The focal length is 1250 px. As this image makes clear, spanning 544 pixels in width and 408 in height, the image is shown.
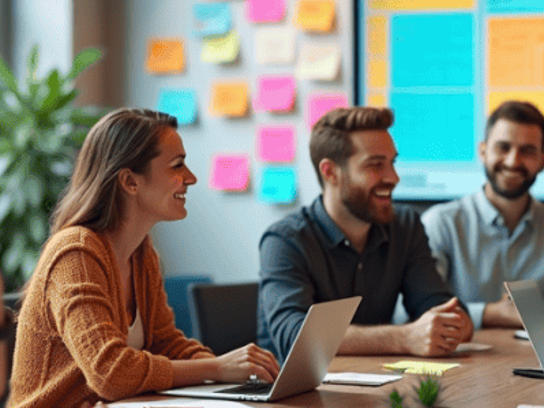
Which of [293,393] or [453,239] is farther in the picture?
[453,239]

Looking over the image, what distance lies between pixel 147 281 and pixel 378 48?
2.62 meters

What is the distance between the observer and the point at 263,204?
5564 millimetres

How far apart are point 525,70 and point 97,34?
199 centimetres

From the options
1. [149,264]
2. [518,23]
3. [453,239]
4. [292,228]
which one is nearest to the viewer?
[149,264]

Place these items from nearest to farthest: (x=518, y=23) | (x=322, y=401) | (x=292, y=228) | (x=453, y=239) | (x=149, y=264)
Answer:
(x=322, y=401), (x=149, y=264), (x=292, y=228), (x=453, y=239), (x=518, y=23)

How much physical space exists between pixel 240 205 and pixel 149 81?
2.38 ft

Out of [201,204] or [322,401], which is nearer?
[322,401]

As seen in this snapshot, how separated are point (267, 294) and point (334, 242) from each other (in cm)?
31

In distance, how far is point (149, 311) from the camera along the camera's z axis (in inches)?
113

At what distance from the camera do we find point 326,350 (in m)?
2.51

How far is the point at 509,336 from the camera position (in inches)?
138

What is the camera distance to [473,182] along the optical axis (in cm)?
512

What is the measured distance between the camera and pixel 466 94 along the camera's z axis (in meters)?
5.13

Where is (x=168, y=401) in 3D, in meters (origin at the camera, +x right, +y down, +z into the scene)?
(-0.20, 0.38, 2.42)

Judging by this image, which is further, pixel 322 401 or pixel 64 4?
pixel 64 4

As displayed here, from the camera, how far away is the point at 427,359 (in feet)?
10.0

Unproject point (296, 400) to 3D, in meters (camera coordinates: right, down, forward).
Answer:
(0.05, 0.38, 2.45)

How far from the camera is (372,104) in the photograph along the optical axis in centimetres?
530

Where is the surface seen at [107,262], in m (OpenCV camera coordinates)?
(-0.35, 0.12, 2.63)

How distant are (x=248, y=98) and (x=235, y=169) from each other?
322 mm

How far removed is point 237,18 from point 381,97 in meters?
0.78

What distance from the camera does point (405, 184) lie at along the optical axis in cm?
519
